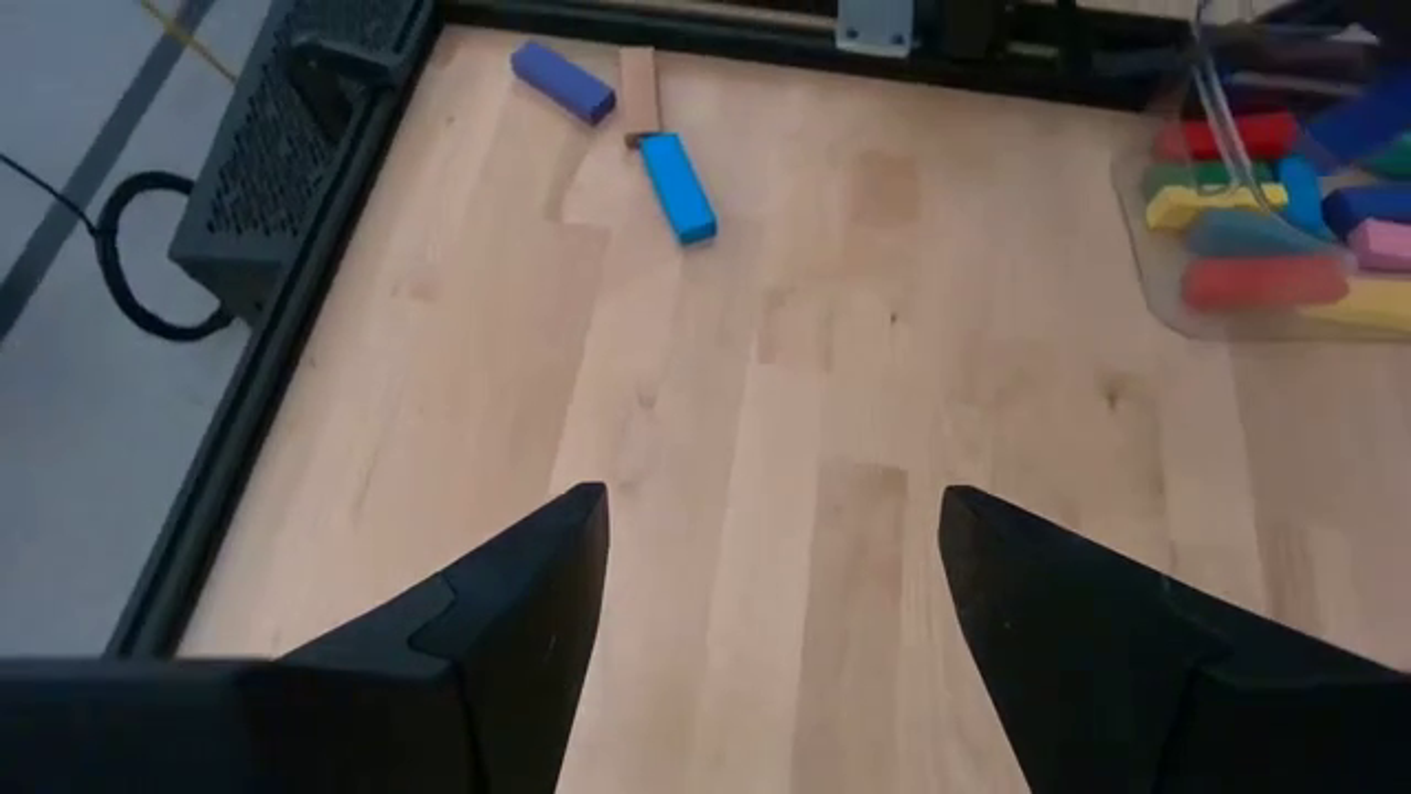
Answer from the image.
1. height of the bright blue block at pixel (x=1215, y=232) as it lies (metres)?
0.038 meters
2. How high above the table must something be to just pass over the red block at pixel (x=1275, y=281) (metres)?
0.040 meters
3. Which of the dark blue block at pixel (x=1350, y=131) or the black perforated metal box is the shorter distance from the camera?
the dark blue block
